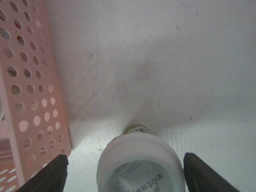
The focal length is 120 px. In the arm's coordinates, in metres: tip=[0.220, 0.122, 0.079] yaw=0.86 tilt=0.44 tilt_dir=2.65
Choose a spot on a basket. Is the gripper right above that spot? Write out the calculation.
Basket: pixel (26, 89)
Going straight down, the gripper lands at: (125, 129)
Gap right in the image ≈ -0.085 m
Gap up in the image ≈ 0.050 m
Image right, in the arm's axes = (cos(yaw), sin(yaw)) = (cos(0.86), sin(0.86)) = (0.652, 0.758)
Image up, in the arm's axes = (-sin(yaw), cos(yaw)) = (-0.758, 0.652)
Move = gap right × image right + gap up × image up = -0.085 × (0.652, 0.758) + 0.050 × (-0.758, 0.652) = (-0.093, -0.032) m
Goal = tip + move = (0.220, 0.122) + (-0.093, -0.032) = (0.127, 0.090) m
Distance to move = √((-0.093)² + (-0.032)²) = 0.098 m
Lined up (within 0.02 m)? 0.098 ≥ 0.02, so no
